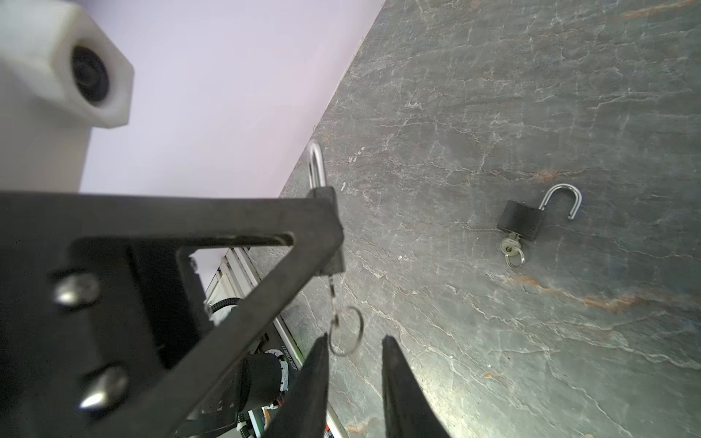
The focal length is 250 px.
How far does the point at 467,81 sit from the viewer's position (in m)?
0.333

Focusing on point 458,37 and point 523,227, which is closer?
point 523,227

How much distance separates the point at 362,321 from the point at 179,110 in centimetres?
44.7

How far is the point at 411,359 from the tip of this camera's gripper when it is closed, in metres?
0.211

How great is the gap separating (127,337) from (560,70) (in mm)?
386

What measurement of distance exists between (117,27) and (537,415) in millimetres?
649

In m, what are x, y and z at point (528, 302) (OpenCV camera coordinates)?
(0.157, 0.078, 0.222)

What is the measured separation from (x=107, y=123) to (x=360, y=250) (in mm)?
292

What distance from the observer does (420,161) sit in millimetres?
340

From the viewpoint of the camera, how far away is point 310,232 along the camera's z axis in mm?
76

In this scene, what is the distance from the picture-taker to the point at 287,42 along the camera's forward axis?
488mm

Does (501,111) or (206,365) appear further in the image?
(501,111)

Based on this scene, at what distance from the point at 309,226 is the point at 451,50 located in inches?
15.81

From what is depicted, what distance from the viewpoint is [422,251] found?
0.977 ft

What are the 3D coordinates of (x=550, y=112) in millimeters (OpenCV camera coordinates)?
(206, -97, 260)

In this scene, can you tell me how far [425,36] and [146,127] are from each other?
1.603 feet

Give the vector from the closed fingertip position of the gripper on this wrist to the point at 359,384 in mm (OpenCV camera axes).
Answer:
(7, 146, 202)

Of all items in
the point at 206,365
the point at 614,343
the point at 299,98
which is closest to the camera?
the point at 206,365

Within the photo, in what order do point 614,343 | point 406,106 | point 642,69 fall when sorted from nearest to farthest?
point 614,343 < point 642,69 < point 406,106

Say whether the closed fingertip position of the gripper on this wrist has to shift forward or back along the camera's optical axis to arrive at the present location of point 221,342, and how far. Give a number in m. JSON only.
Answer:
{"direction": "back", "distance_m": 0.031}

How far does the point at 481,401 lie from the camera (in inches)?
8.72

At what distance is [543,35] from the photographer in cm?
28.9

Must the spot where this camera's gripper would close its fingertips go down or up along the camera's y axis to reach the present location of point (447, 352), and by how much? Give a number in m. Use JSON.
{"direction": "down", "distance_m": 0.084}

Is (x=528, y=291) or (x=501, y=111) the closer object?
(x=528, y=291)

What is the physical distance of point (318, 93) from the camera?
0.560 m

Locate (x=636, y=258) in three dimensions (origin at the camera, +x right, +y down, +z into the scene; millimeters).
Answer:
(219, 35, 190)

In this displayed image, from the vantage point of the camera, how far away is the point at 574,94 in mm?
251
